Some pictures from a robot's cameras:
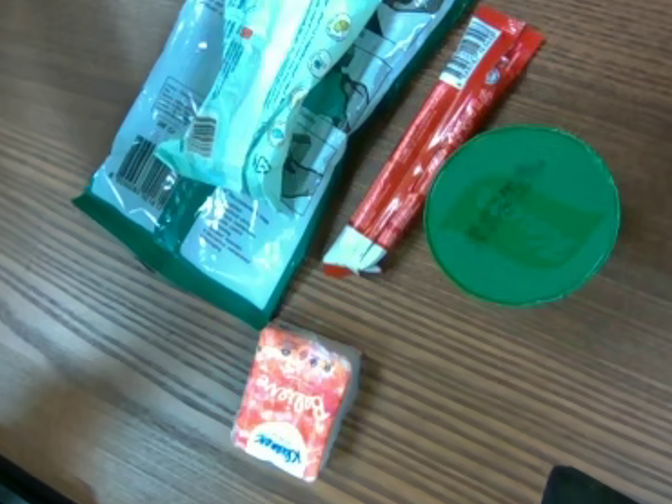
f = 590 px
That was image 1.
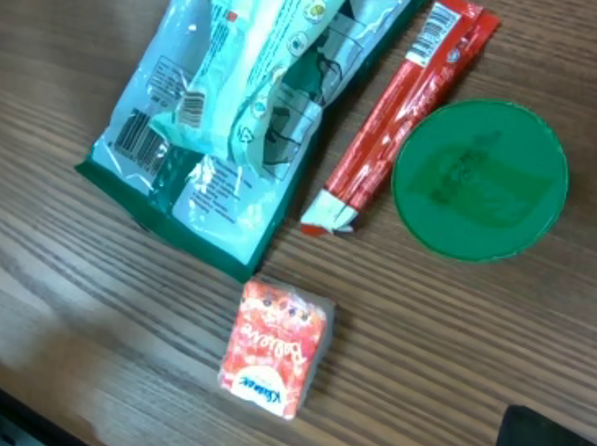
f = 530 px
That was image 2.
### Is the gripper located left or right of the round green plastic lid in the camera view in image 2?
Left

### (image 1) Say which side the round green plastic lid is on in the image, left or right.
Right

